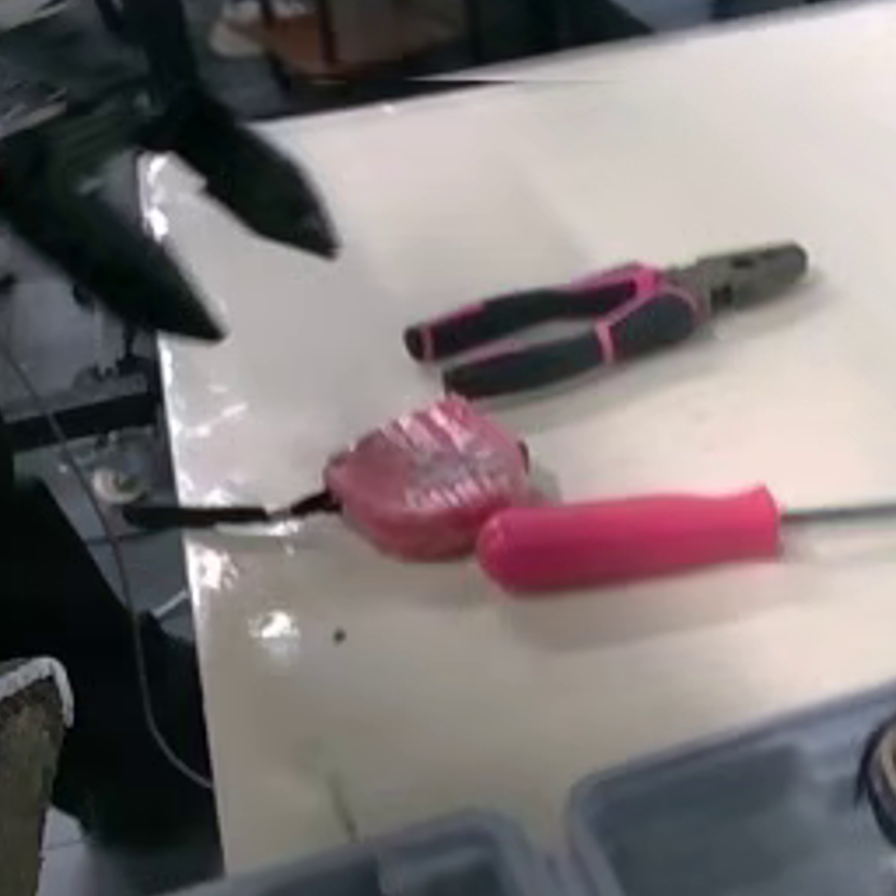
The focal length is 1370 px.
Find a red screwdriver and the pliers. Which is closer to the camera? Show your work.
Red screwdriver: at (537, 547), depth ~ 39.3 cm
Pliers: at (624, 313), depth ~ 48.6 cm
Compare the depths: 39.3 < 48.6
Answer: red screwdriver
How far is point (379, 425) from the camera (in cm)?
47.6
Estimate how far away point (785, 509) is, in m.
0.41
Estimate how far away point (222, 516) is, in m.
0.44
